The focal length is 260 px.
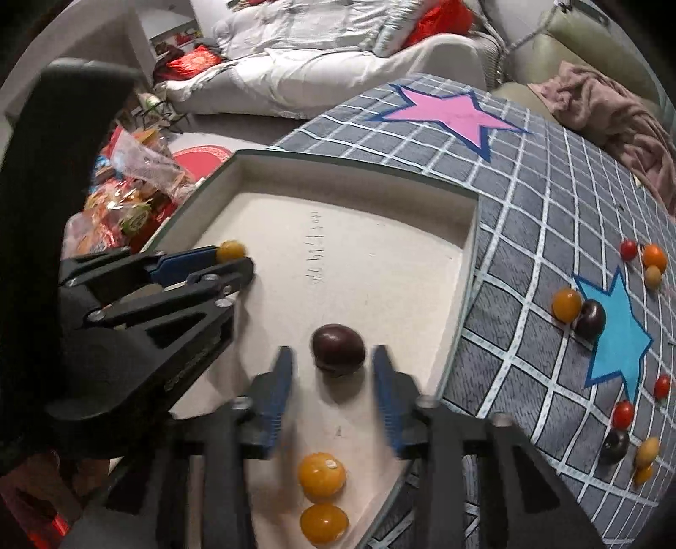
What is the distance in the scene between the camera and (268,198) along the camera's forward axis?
8.16 inches

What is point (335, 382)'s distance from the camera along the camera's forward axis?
13.1 centimetres

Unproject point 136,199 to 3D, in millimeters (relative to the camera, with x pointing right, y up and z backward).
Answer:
(-505, 230, -502)

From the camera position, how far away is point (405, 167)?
21.1 cm

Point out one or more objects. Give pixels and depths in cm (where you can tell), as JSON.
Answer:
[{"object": "dark plum", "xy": [338, 349], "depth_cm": 11.5}, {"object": "blue star", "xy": [619, 334]}]

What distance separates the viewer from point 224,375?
0.14m

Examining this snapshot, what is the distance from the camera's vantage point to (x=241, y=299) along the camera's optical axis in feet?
0.54

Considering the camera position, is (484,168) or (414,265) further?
(484,168)

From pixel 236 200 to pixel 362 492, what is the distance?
23.7 centimetres

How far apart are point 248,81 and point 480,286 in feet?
4.96

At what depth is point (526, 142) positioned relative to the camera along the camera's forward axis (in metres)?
0.22

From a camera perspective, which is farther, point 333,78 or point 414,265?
point 333,78

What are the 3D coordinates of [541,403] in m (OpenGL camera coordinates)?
(0.123, -0.068, -0.104)

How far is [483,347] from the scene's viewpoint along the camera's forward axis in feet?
0.42

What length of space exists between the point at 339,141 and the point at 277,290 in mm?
183

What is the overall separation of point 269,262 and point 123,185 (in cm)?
62.2

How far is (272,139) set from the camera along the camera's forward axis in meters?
1.30

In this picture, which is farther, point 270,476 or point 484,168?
point 484,168
